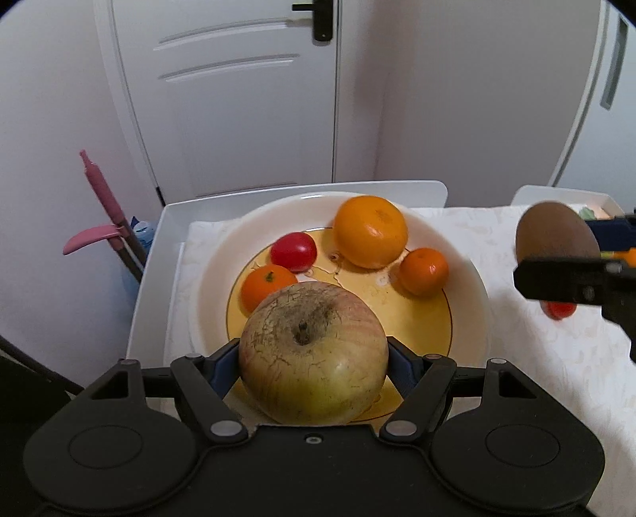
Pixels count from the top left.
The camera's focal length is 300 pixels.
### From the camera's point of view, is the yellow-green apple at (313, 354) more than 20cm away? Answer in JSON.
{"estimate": false}

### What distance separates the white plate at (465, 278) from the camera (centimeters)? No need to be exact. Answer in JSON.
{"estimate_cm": 20}

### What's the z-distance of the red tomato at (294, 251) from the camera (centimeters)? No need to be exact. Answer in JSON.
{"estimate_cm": 21}

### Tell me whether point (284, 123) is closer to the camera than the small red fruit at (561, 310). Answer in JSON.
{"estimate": false}

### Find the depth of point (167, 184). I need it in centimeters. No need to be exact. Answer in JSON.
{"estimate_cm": 110}

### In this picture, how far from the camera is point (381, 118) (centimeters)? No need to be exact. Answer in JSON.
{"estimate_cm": 104}

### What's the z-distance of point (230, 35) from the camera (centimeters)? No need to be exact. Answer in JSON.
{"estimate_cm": 70}

